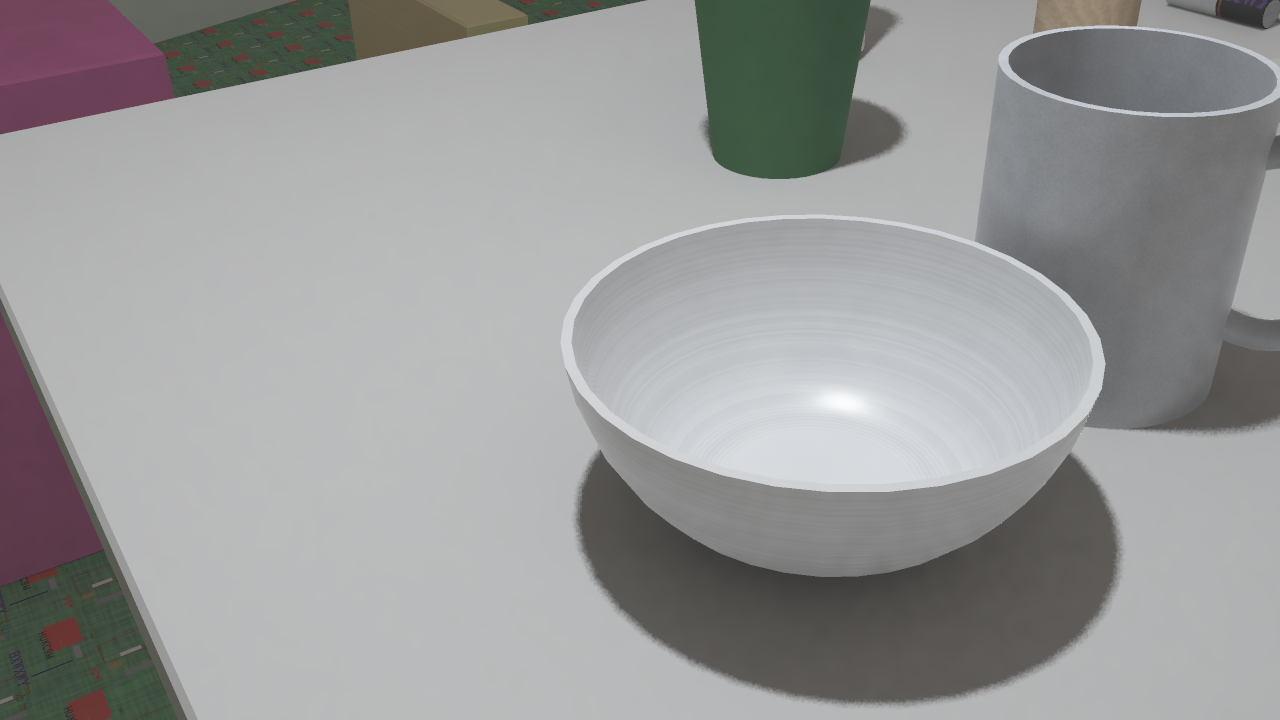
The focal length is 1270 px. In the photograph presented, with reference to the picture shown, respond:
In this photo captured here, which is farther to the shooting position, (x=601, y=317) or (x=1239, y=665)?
(x=601, y=317)

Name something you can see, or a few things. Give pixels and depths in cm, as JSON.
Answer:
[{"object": "bowl", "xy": [830, 387], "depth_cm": 41.1}]

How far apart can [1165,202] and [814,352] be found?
11.5 centimetres

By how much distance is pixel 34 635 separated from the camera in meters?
1.690

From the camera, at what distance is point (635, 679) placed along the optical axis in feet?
1.044

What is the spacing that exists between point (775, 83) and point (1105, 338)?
0.212 meters

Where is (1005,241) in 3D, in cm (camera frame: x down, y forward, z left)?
(-3.7, 39.8, -11.5)

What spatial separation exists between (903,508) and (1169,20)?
1.926 ft

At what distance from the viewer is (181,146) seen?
0.626 m

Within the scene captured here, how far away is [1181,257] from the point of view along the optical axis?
1.225 ft

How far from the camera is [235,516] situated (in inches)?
14.85

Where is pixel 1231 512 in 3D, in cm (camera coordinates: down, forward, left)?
(4.4, 36.9, -17.2)

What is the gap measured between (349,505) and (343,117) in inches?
12.96

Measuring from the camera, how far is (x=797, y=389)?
411mm

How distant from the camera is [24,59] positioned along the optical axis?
1.560 m

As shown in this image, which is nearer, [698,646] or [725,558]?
[698,646]

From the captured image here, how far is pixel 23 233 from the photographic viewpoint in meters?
0.546

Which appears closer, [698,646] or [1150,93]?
[698,646]
